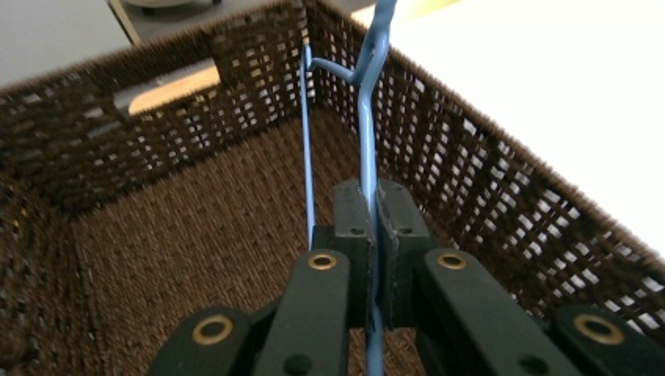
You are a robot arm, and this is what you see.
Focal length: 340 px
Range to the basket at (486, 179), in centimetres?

~19.8 centimetres

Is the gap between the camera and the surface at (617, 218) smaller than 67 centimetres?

yes

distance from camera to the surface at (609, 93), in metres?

~0.371 metres

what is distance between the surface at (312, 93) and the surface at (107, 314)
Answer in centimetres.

~26.0 centimetres

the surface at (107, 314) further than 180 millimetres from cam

yes

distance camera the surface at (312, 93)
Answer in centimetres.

~35.2 centimetres

